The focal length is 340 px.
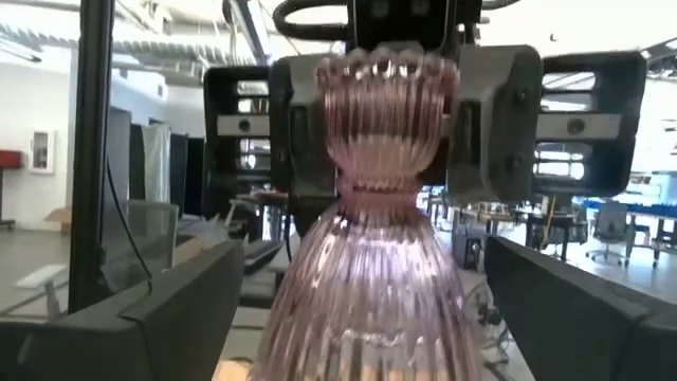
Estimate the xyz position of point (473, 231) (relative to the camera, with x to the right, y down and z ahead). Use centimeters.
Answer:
(188.3, 52.6, 468.3)

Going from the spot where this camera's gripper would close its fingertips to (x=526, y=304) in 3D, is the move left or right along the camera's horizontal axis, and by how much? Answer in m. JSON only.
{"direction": "right", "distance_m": 0.038}

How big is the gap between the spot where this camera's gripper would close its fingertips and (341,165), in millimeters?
35

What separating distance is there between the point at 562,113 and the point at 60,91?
5.704 meters

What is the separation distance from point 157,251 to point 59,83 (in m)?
3.868

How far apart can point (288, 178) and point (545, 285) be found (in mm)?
98

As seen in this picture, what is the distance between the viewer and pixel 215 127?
0.162 meters

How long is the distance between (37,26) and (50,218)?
231.0cm

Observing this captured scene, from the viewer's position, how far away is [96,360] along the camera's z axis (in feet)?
0.156

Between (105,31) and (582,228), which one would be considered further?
(582,228)

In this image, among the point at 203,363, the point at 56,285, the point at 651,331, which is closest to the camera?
the point at 651,331

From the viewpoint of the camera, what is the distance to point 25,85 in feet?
14.052

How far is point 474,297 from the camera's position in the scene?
2566mm

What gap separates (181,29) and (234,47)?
64.3 centimetres

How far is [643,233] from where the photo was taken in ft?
16.297

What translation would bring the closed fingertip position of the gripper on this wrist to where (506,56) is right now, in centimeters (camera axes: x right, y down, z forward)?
(4.9, -6.6, 0.9)

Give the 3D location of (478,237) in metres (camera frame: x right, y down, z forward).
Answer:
(1.919, 0.601, 4.594)

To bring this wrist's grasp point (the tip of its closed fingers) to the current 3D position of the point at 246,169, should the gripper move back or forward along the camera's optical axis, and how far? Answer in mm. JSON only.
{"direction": "forward", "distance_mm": 63}

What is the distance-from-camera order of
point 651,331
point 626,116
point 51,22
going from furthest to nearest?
1. point 51,22
2. point 626,116
3. point 651,331

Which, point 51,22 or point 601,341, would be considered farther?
point 51,22

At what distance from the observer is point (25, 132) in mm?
4332

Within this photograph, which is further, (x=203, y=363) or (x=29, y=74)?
(x=29, y=74)

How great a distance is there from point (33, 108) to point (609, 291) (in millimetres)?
5865

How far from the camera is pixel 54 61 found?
14.210ft

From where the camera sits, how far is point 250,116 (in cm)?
16.2

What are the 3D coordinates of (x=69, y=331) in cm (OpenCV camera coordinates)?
(-3.4, 1.8, 4.3)

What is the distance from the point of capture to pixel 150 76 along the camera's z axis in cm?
485.6
